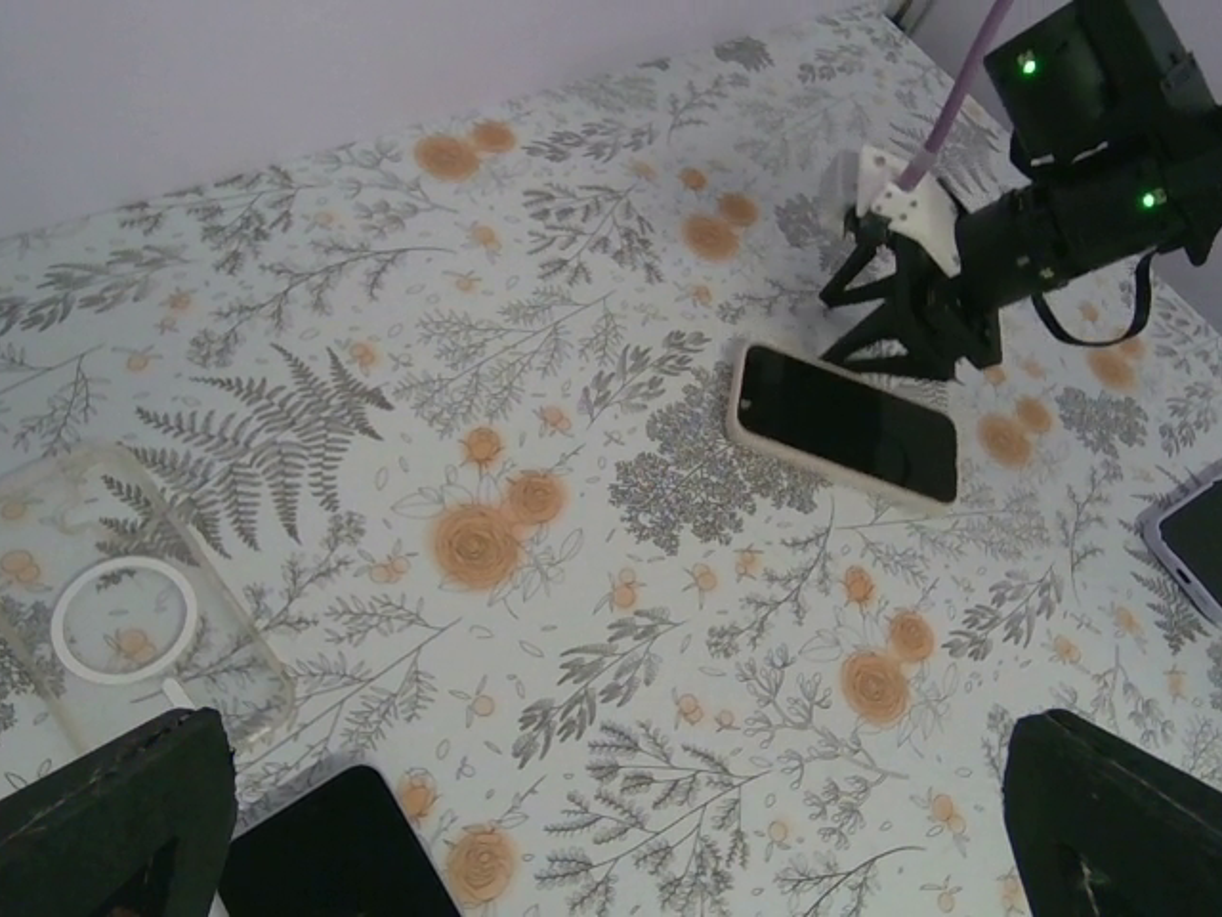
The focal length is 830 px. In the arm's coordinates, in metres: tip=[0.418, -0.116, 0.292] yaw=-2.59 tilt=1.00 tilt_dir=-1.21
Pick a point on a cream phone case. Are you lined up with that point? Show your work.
Cream phone case: pixel (745, 438)
Going straight down, the gripper lands at: (421, 891)
Gap right in the picture ≈ 0.159 m
Gap up in the picture ≈ 0.236 m
Picture right, in the arm's axes = (cos(yaw), sin(yaw)) = (cos(-2.59), sin(-2.59)) = (-0.852, -0.524)
Picture up, in the arm's axes = (-sin(yaw), cos(yaw)) = (0.524, -0.852)
Move = gap right × picture right + gap up × picture up = 0.159 × (-0.852, -0.524) + 0.236 × (0.524, -0.852) = (-0.012, -0.284) m
New position = tip + move = (0.418, -0.116) + (-0.012, -0.284) = (0.406, -0.400) m
Length of the move = √((-0.012)² + (-0.284)²) = 0.284 m
Lined up (within 0.02 m)? 0.284 ≥ 0.02, so no
